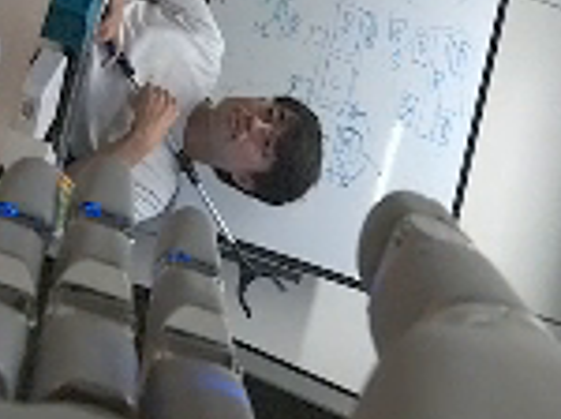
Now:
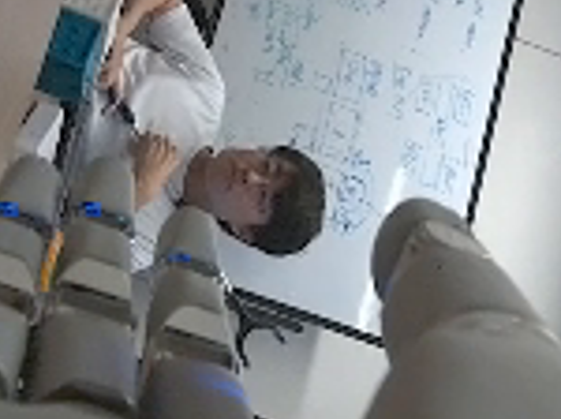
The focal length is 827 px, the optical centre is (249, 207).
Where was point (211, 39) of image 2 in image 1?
out of view
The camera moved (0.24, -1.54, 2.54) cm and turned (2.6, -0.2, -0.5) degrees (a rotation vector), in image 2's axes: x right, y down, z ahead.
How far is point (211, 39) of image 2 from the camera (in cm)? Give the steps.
Same point in image 1: out of view, so can't triangulate
Estimated depth ≈ 210.6 cm
